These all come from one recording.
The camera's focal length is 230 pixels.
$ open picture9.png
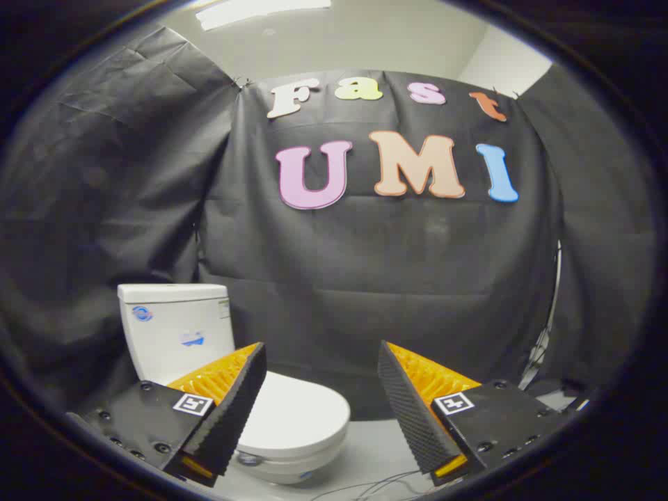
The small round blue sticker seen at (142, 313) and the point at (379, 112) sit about 113.1 centimeters from each other.
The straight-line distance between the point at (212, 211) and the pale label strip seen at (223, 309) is 49.7 centimeters.
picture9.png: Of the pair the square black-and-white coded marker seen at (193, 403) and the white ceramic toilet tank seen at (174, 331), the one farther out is the white ceramic toilet tank.
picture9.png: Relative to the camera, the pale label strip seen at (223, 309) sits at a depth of 61.6 centimeters.
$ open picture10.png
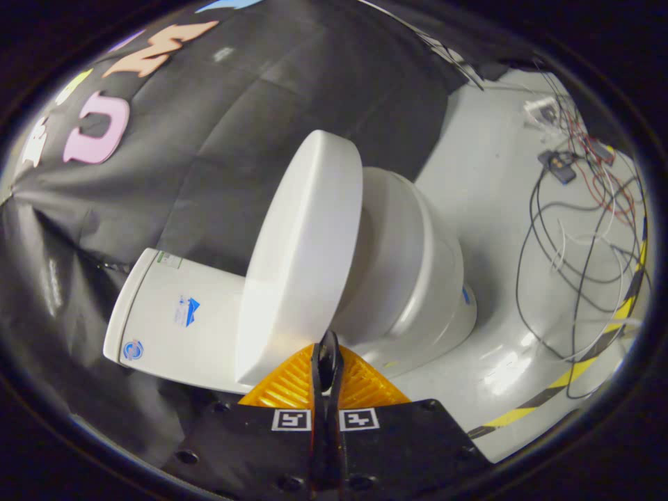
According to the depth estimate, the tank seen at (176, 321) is 36.0 centimeters from the camera.
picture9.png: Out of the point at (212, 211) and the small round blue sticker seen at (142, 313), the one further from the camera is the point at (212, 211).
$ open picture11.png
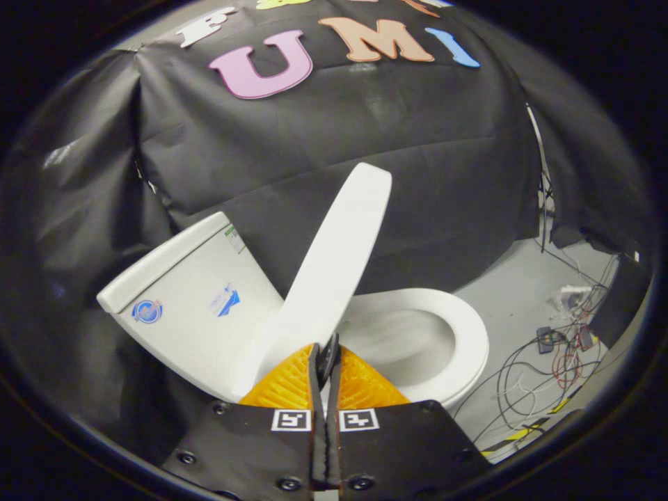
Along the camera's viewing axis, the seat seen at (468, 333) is 30.8 centimeters out.
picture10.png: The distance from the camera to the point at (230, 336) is 41.0 centimeters.
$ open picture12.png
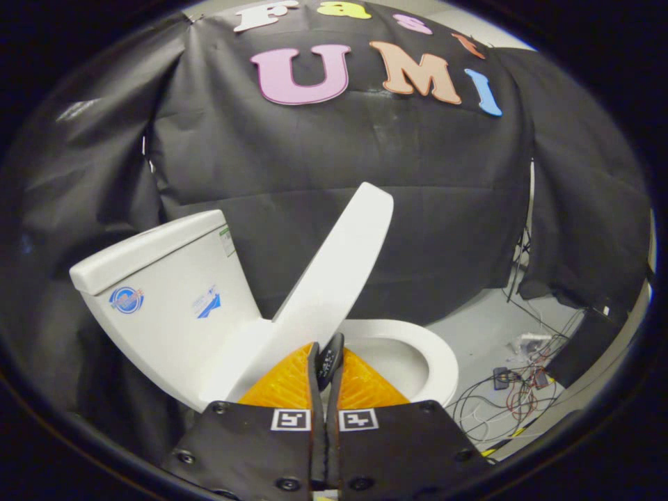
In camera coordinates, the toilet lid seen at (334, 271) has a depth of 12.8 centimeters.
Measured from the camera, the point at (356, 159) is 62.2 centimeters away.
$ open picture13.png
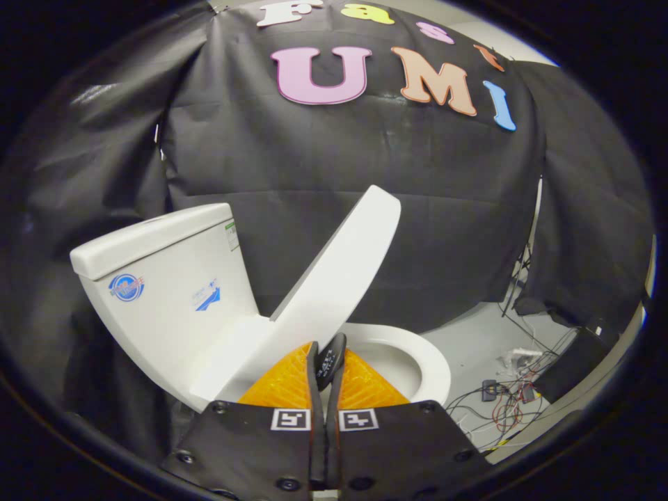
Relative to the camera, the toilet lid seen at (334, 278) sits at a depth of 12.7 centimeters.
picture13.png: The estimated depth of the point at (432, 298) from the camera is 86.1 centimeters.
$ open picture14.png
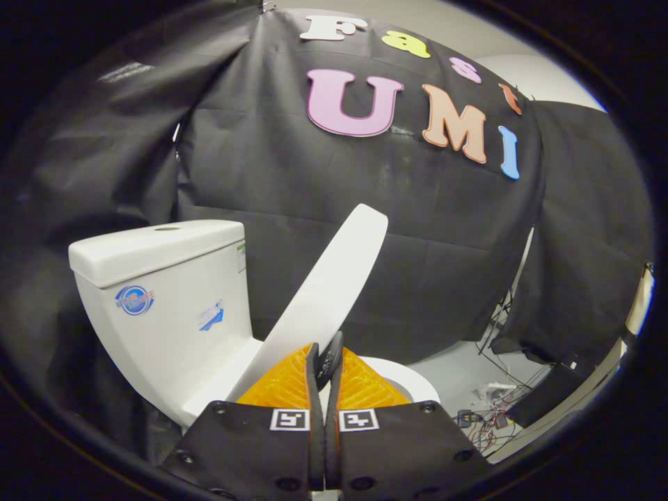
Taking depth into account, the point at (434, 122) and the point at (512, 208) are 55.2 centimeters apart.
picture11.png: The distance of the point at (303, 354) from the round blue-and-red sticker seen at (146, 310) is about 29.0 centimeters.
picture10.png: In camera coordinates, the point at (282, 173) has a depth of 62.9 centimeters.
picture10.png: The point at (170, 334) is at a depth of 33.0 centimeters.
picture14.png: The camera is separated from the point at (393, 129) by 61.3 centimeters.
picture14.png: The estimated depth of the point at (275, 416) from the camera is 5.7 centimeters.
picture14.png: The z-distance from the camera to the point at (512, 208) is 76.8 centimeters.
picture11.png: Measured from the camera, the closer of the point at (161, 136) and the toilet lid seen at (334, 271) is the toilet lid seen at (334, 271).
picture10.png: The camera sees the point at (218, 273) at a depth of 51.2 centimeters.
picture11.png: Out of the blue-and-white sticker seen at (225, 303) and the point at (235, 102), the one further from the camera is the point at (235, 102).
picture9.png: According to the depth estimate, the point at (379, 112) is 78.7 centimeters from the camera.
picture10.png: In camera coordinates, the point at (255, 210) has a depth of 66.7 centimeters.
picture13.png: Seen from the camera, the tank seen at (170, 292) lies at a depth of 27.5 centimeters.
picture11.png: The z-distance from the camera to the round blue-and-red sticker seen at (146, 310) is 24.1 centimeters.
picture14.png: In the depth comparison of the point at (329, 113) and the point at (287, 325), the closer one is the point at (287, 325).
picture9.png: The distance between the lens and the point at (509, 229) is 67.9 centimeters.
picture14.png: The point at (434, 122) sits 60.8 centimeters from the camera.
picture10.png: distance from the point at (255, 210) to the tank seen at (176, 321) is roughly 43.7 centimeters
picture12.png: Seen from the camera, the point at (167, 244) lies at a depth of 28.2 centimeters.
